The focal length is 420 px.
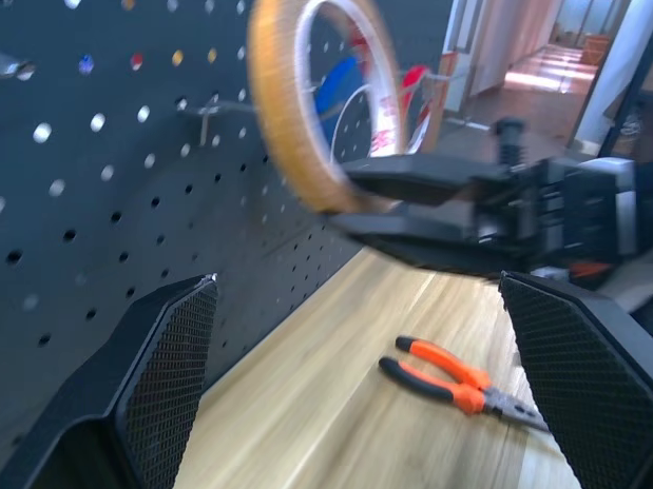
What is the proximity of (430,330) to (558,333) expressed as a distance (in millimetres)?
351

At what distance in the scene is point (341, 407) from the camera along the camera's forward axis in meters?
0.33

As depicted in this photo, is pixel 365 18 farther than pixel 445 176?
Yes

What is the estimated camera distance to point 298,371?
35.7 cm

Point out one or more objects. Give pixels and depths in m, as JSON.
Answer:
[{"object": "orange-and-black pliers", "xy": [471, 396], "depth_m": 0.345}]

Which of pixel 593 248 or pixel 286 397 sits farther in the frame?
pixel 286 397

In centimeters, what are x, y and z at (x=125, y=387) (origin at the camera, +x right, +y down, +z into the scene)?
(-2.9, 2.1, 6.0)

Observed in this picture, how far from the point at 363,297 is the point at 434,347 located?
92mm

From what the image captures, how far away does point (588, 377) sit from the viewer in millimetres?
71

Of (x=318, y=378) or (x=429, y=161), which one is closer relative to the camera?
(x=429, y=161)

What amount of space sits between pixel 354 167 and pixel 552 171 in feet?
0.26

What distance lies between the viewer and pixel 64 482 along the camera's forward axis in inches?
2.13

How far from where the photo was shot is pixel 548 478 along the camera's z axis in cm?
30.2

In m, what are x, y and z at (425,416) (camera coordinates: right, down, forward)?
(0.081, 0.141, 0.336)

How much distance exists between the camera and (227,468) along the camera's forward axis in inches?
11.04

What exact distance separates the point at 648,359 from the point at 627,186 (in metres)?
0.12

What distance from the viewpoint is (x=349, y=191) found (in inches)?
7.38

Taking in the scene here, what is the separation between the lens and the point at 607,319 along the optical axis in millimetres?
71
